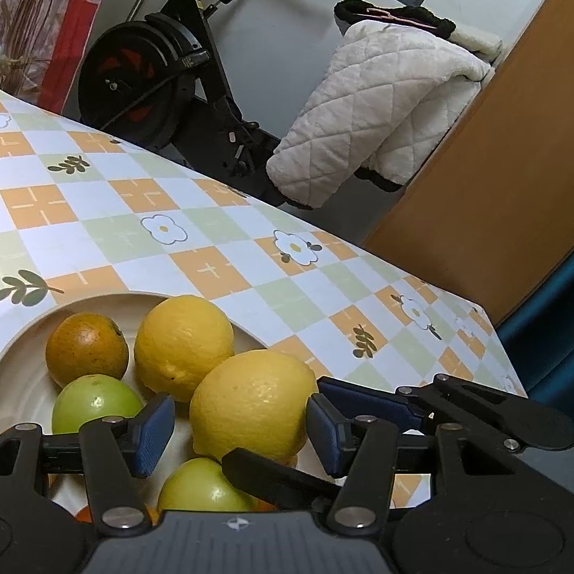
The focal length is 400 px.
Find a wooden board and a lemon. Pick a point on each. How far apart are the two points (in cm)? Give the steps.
Wooden board: at (544, 149), depth ≈ 47.5 cm
Lemon: at (184, 337), depth ≈ 19.5 cm
Offset in the image plane ≈ 61.4 cm
Depth offset = 47.5 - 19.5 = 28.0 cm
Distance = √(offset in the image plane² + depth offset²) = √(61.4² + 28.0²) = 67.5 cm
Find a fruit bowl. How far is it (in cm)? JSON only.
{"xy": [20, 392], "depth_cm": 17.5}
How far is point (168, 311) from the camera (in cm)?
20.5
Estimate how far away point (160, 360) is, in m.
0.19
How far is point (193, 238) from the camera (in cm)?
35.6
